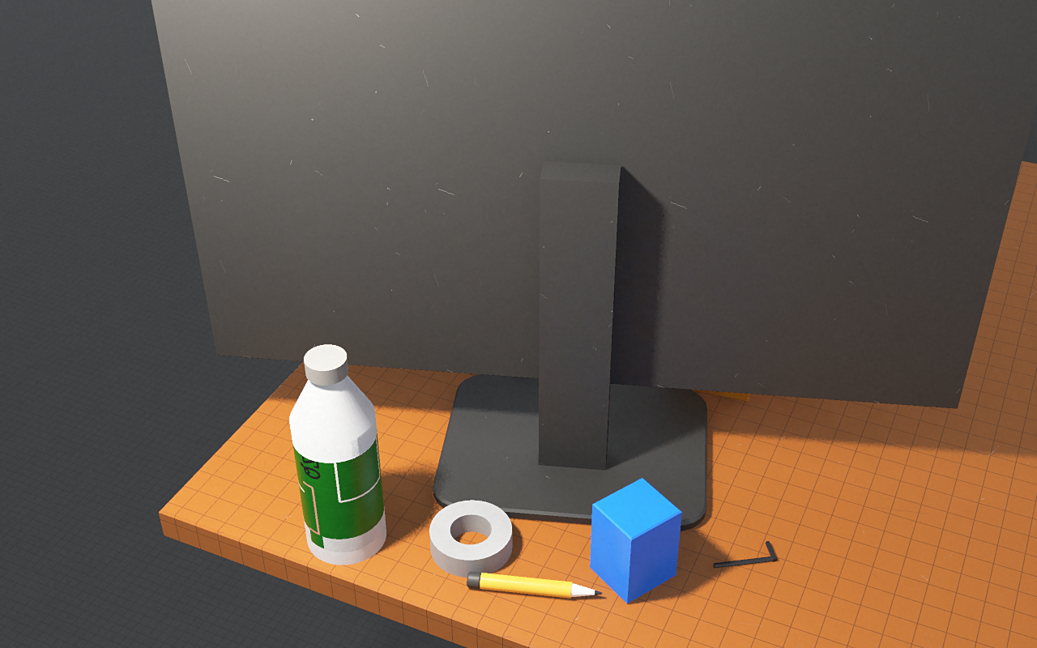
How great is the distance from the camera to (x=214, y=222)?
982mm

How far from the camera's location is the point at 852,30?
2.725 ft

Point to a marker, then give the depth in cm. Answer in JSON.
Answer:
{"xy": [527, 586], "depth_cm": 95.0}

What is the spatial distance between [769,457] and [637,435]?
0.363ft

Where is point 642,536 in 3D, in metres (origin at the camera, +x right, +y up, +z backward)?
(0.088, -0.151, -0.913)

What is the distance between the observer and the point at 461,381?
1.159m

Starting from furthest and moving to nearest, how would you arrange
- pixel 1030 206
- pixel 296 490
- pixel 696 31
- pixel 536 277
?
pixel 1030 206, pixel 296 490, pixel 536 277, pixel 696 31

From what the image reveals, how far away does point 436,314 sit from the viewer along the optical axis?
1009mm

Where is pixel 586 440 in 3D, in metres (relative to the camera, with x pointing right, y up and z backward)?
(0.055, -0.093, -1.032)

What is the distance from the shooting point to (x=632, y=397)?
3.686 ft

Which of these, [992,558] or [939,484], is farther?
[939,484]

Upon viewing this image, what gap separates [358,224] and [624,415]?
295mm

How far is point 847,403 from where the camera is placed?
113.0 centimetres

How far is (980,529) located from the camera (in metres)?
1.007

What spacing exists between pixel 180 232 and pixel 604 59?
6.454 feet

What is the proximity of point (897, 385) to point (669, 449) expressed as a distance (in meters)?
0.192

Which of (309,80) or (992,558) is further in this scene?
(992,558)

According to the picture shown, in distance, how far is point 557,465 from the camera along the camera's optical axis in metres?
1.052
